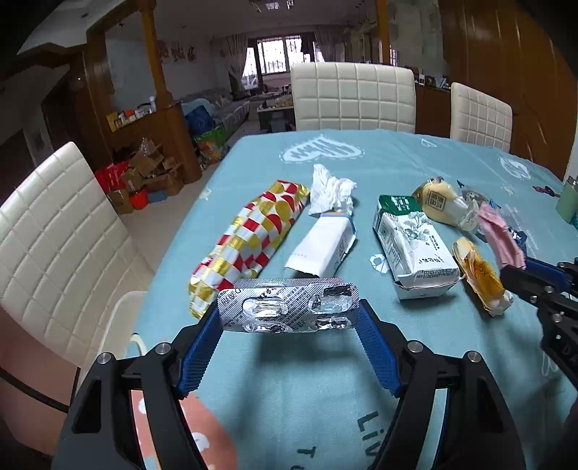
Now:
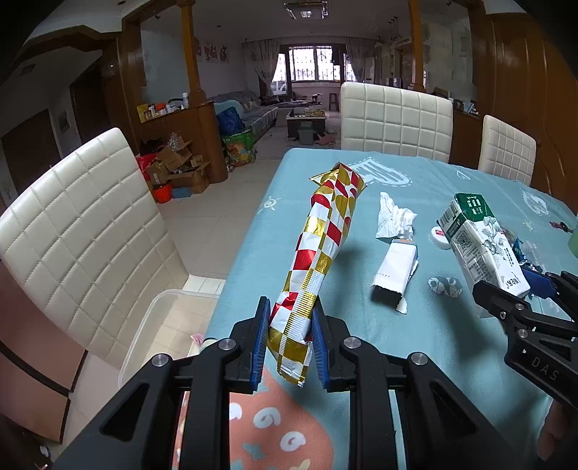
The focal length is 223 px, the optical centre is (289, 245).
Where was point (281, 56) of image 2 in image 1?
[250, 50]
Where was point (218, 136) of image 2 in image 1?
[187, 136]
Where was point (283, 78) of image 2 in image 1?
[253, 72]
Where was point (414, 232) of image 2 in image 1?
[357, 203]
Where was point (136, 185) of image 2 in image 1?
[93, 194]
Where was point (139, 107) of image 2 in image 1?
[109, 116]
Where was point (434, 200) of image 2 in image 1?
[388, 169]
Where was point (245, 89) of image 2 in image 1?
[216, 86]
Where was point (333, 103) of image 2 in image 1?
hidden
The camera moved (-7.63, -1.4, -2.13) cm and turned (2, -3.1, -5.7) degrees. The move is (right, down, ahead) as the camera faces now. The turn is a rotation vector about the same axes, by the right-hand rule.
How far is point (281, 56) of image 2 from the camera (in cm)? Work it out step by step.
Same point in image 1: (250, 50)
Lens distortion: too large to triangulate
Estimated depth: about 406.2 cm
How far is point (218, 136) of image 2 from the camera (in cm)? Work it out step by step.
Same point in image 1: (187, 136)
Lens distortion: too large to triangulate
Estimated depth: about 199.4 cm
